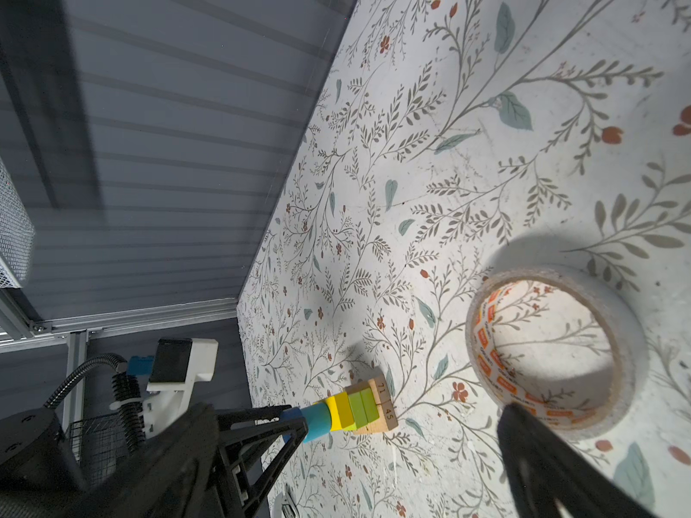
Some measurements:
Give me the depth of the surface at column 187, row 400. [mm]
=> about 242 mm
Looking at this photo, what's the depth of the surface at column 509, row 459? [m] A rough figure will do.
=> about 0.09 m
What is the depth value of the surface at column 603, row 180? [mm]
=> about 152 mm
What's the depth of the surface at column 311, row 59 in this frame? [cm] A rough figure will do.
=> about 41 cm
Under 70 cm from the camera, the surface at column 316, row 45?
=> yes
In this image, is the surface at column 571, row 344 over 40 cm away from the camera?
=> no
